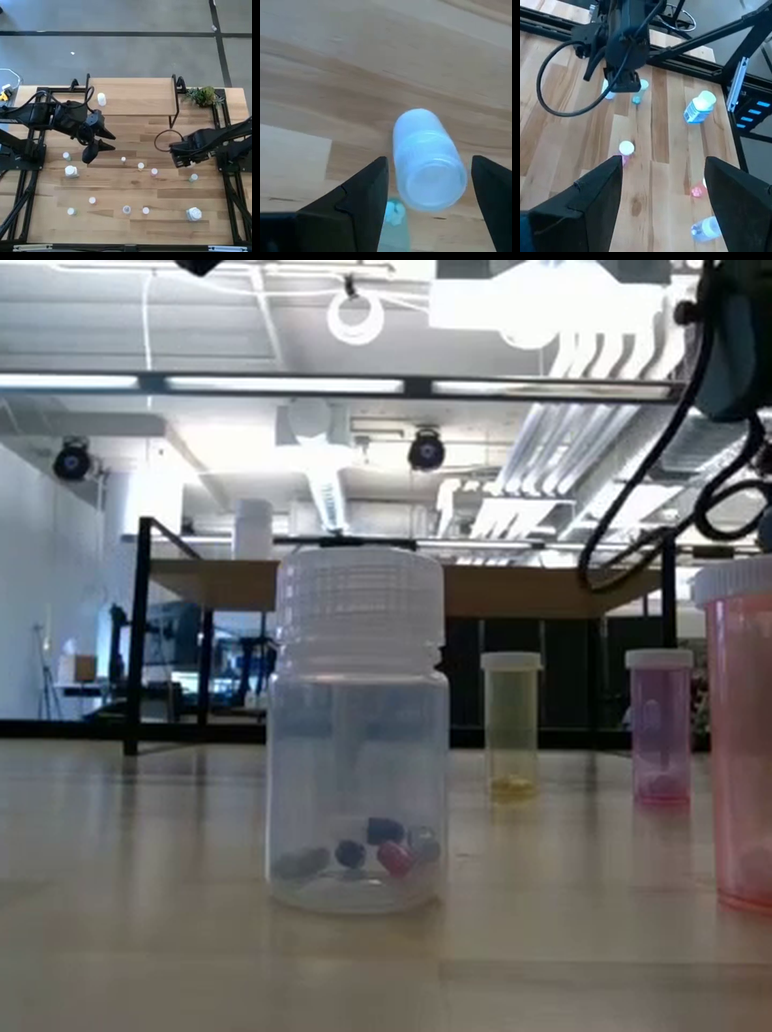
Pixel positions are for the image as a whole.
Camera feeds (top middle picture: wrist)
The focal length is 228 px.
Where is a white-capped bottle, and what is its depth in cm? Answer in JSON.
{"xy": [426, 160], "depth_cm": 9.8}
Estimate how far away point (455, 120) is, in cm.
15.8
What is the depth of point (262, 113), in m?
0.14
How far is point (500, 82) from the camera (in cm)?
15.2
